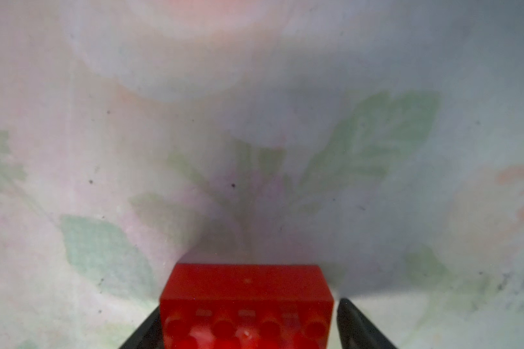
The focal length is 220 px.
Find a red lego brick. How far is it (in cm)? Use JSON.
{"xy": [240, 314], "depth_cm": 7.7}
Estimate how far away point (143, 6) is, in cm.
6.9
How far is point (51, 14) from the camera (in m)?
0.07
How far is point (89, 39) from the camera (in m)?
0.07
